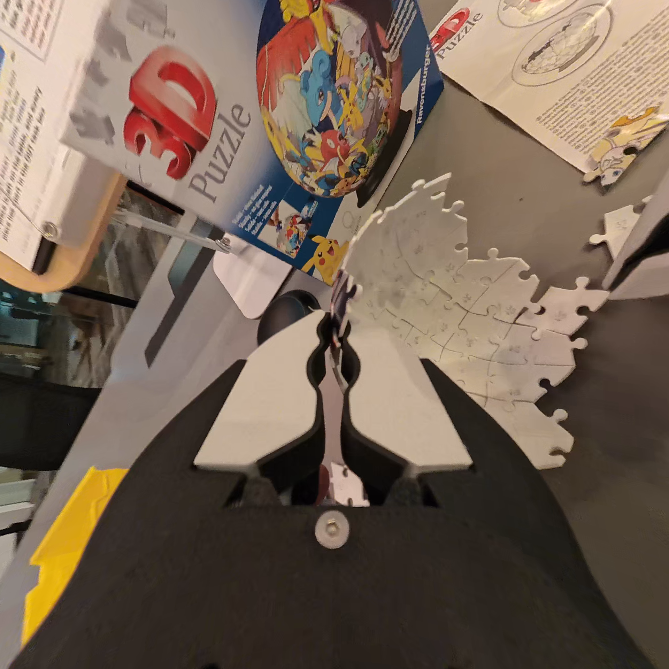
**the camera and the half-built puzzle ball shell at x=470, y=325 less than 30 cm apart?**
Yes.

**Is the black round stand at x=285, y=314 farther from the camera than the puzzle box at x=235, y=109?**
Yes.

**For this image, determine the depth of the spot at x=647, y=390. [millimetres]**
Roughly 132 mm.

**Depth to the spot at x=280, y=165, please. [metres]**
Roughly 0.181 m.

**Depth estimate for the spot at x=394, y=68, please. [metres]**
Roughly 0.198 m.

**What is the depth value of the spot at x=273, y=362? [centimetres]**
Roughly 9.3 cm.

